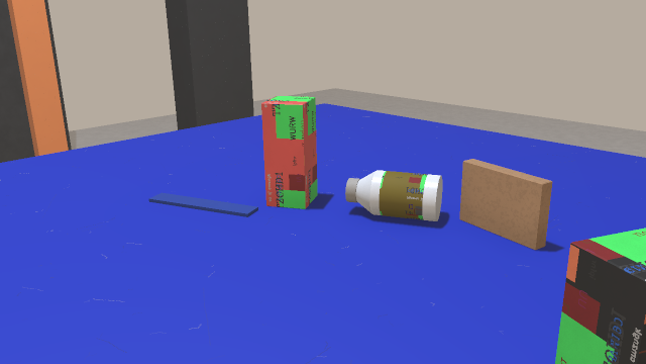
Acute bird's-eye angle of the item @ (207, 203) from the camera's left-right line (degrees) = 24
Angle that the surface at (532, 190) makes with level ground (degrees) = 90
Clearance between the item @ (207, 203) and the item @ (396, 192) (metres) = 0.11
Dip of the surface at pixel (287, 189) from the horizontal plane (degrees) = 90
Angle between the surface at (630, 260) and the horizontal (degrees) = 0
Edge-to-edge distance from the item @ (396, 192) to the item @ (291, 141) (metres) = 0.05
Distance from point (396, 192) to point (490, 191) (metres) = 0.10
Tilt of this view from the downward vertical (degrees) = 72
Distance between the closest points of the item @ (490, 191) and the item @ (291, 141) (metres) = 0.19
